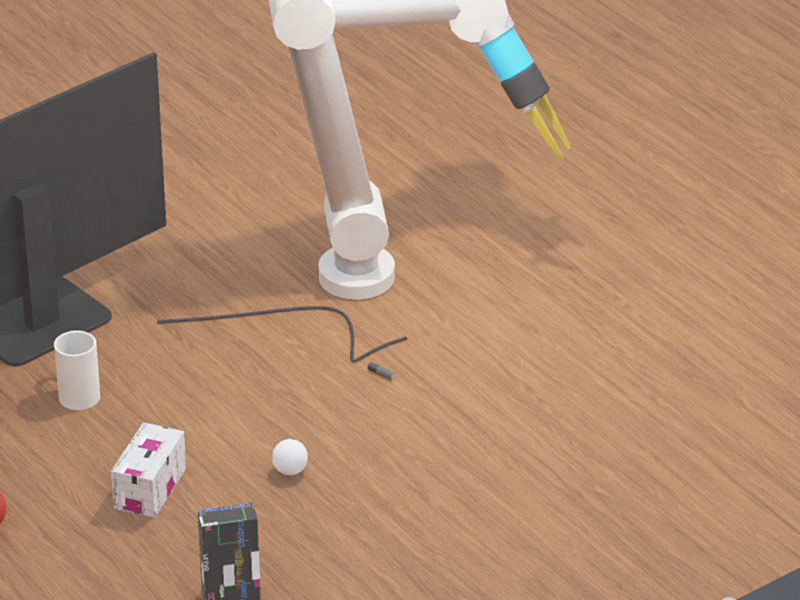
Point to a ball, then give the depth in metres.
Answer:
(289, 457), 4.727 metres

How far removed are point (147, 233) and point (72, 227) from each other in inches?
6.98

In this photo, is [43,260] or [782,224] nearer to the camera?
[43,260]

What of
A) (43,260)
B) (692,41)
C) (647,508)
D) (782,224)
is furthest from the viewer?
(692,41)

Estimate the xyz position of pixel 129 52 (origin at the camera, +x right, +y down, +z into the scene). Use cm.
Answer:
(-52.9, -48.4, 582.0)

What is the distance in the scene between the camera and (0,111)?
5.646 metres

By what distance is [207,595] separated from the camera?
449.2cm

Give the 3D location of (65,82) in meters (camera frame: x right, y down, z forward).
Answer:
(-0.645, -0.419, 5.730)

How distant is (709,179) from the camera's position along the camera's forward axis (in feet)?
17.898

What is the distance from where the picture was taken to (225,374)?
4.979 metres

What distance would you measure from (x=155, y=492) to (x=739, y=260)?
120.4 centimetres

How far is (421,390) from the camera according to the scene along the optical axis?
4.943 m

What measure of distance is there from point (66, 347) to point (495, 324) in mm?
740

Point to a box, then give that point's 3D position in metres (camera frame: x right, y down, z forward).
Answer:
(229, 553), at (-0.255, 0.380, 4.453)

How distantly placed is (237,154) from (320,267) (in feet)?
1.454

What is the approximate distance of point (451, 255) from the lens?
526.0 cm

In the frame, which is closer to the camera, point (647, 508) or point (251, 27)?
point (647, 508)

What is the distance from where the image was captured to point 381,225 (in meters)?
5.075

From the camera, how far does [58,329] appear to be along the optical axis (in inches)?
199.43
